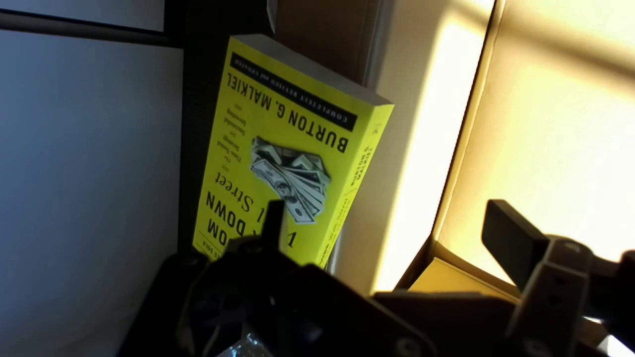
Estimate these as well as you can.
Which of these is closer to the viewer: the point at (x=616, y=127) or the point at (x=3, y=332)? Return JSON.
Answer: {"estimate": "point at (x=616, y=127)"}
Give me the depth of the point at (x=184, y=96). (in centimetres) Roughly is fine. Return JSON.
Answer: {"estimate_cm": 159}
Distance from the point at (x=3, y=332) to the point at (x=76, y=256), in centimetres? Roughly is fine. Return JSON.
Answer: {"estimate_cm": 34}
